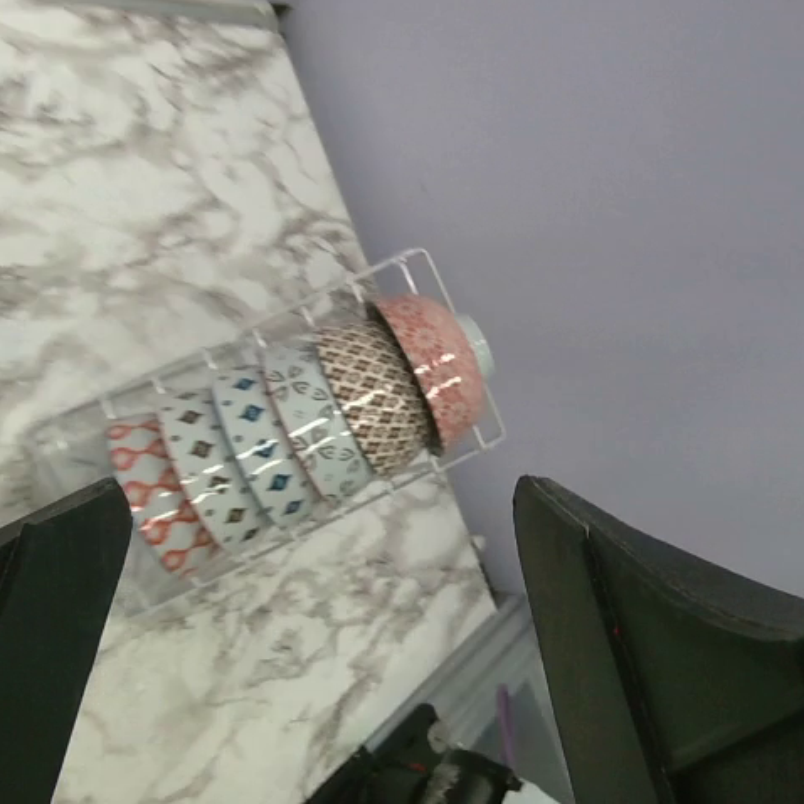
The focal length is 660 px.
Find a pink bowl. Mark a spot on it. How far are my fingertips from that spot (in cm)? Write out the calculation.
Where the fingertips would meet: pixel (320, 491), depth ≈ 14.9 cm
Pink bowl: pixel (441, 354), depth ≈ 39.7 cm
Forward = object depth − fingertip depth = 39.7 − 14.9 = 24.8 cm
Right of the fingertips ≈ 6.1 cm
Down from the fingertips ≈ -5.2 cm
Total distance = √(forward² + right² + down²) = √(24.8² + 6.1² + (-5.2)²) = 26.1 cm
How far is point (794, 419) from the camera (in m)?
0.55
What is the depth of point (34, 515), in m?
0.11
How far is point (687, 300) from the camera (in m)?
0.58
